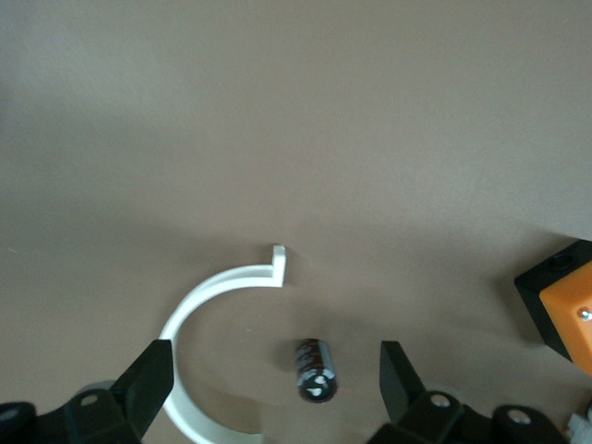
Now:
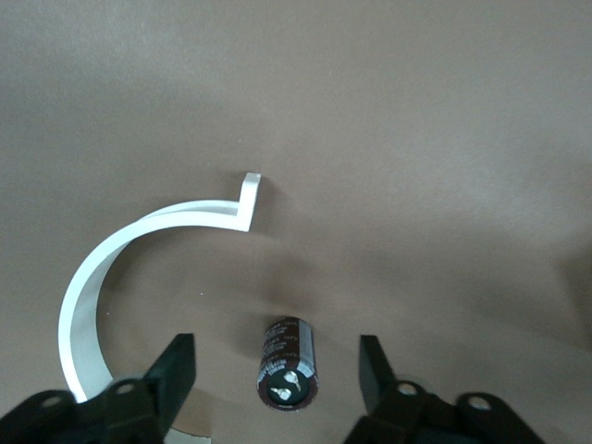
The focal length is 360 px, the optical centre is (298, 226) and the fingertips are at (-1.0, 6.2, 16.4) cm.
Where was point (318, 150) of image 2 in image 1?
[322, 224]
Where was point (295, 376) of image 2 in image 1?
[323, 379]
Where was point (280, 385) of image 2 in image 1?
[313, 386]
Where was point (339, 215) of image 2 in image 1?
[339, 266]
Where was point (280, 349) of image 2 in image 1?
[310, 362]
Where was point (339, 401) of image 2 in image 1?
[351, 394]
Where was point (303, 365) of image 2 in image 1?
[326, 371]
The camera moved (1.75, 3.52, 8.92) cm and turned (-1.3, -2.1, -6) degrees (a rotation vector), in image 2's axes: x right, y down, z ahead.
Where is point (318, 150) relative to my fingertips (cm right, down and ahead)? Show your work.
Match in image 1: (322, 224)
Lens distortion: small
Corrected for the turn = (322, 224) rotated by (1.3, 2.1, 6) degrees = (336, 219)
Disparity in y = 219 - 150 = 69 px
Pixels from centre = 219 - 226 = -7 px
Depth = (focal length * move down - pixels from centre * move ahead) / disparity = (360 * 3.52 - (-7) * 8.92) / 69 = (1267.2 - (-62.44)) / 69 = 1329.64 / 69 = 19.3 cm
Right of the camera = (x - centre x) * depth / focal length = (318 - 298) * 19.3 / 360 = 1.1 cm
Down from the camera = (y - centre y) * depth / focal length = (150 - 226) * 19.3 / 360 = -4.1 cm
From the fingertips = (right, down, depth) - fingertips = (1.1, -4.1, 19.3) - (-1.0, 6.2, 16.4) = (2.1, -10.3, 2.9) cm
Would closing now pinch that exact spot? no
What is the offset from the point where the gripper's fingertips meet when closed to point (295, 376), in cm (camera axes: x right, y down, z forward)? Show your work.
Match in image 1: (323, 379)
Lens distortion: small
Corrected for the turn = (323, 379) rotated by (1.3, 2.1, 6) degrees = (320, 372)
Disparity in x = 320 - 295 = 25 px
Pixels from centre = 320 - 298 = 22 px
Depth = (focal length * move right - pixels from centre * move ahead) / disparity = (360 * 1.75 - 22 * 8.92) / 25 = (630 - 196.24) / 25 = 433.76 / 25 = 17.4 cm
Right of the camera = (x - centre x) * depth / focal length = (295 - 298) * 17.4 / 360 = -0.1 cm
Down from the camera = (y - centre y) * depth / focal length = (376 - 226) * 17.4 / 360 = 7.2 cm
From the fingertips = (right, down, depth) - fingertips = (-0.1, 7.2, 17.4) - (-1.0, 6.2, 16.4) = (0.9, 1.0, 1.0) cm
Would closing now pinch that exact spot? maybe
